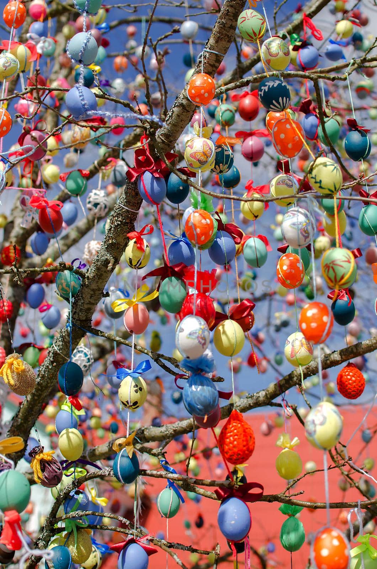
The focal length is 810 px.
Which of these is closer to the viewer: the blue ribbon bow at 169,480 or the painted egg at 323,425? the painted egg
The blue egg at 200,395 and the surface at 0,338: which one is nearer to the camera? the blue egg at 200,395
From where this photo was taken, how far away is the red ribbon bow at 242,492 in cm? 108.2 centimeters
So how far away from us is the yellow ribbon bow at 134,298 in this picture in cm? 123.8 centimeters
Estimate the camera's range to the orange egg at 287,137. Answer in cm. 113.1 centimeters
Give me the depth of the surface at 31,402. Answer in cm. 146.9 centimeters
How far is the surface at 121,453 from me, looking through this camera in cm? 117.9 centimeters
